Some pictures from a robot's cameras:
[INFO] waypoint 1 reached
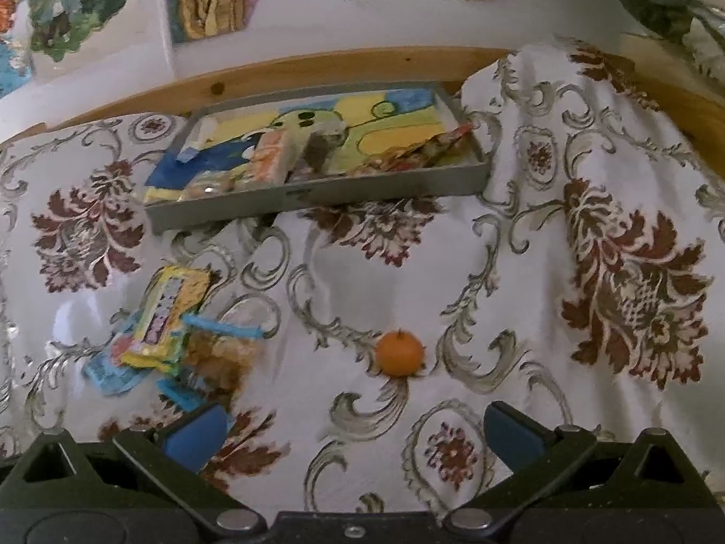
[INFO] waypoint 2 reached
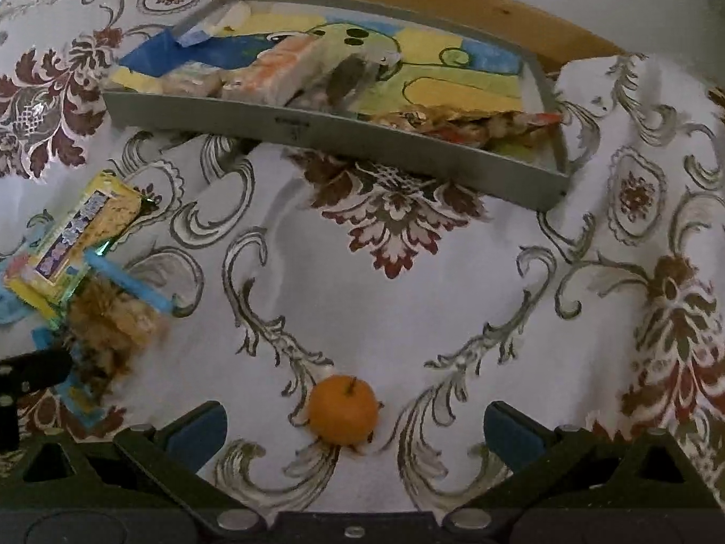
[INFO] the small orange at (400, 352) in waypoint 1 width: 4.0 centimeters
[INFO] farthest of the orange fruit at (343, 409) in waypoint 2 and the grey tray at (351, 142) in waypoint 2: The grey tray
